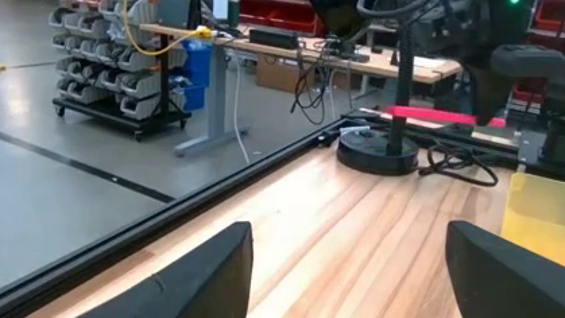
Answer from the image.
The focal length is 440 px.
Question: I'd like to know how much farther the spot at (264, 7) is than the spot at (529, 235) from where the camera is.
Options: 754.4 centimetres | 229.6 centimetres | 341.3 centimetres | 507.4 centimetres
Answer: 507.4 centimetres

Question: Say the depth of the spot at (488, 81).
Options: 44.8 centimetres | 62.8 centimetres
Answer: 44.8 centimetres

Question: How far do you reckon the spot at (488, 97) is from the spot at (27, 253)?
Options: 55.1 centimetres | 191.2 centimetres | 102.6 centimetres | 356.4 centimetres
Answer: 191.2 centimetres

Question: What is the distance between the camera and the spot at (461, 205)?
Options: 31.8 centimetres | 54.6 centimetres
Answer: 54.6 centimetres

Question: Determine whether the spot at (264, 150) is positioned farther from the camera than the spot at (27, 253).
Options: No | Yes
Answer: Yes

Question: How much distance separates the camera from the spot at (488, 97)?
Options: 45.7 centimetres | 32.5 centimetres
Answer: 45.7 centimetres

